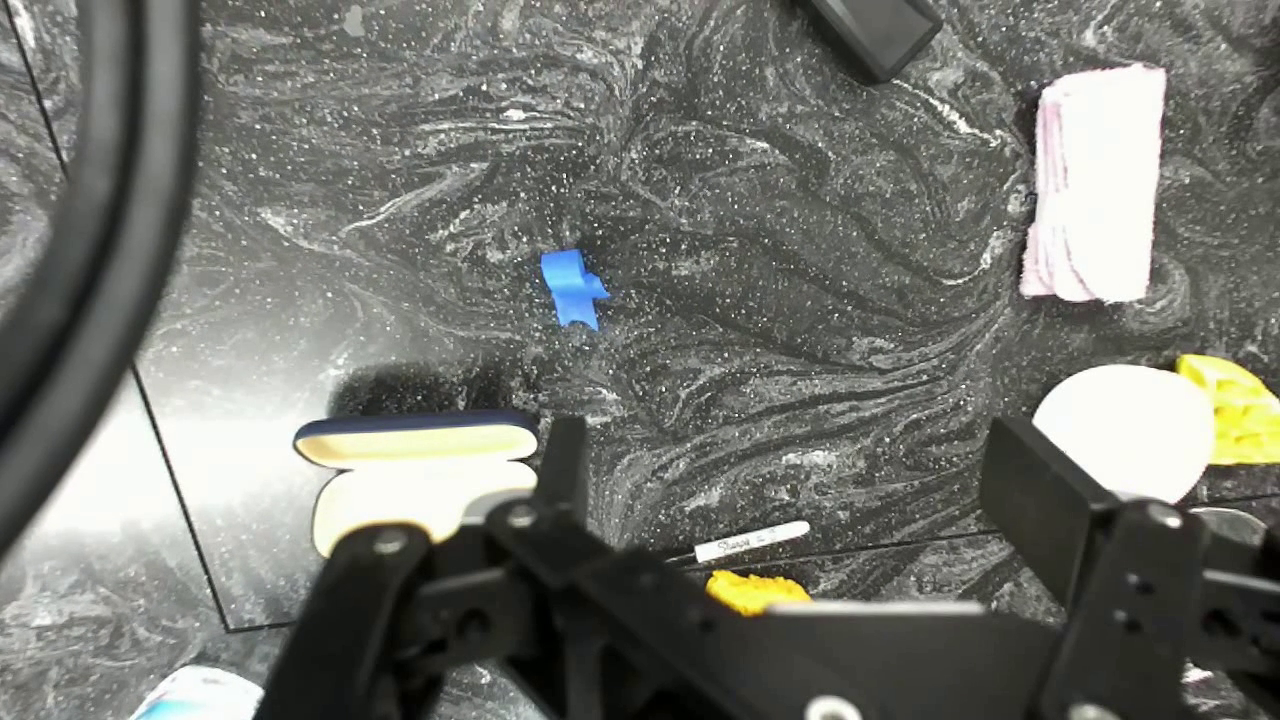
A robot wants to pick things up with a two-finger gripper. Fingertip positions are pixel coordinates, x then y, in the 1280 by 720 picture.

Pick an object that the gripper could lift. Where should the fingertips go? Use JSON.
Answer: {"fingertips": [[537, 291], [604, 264]]}

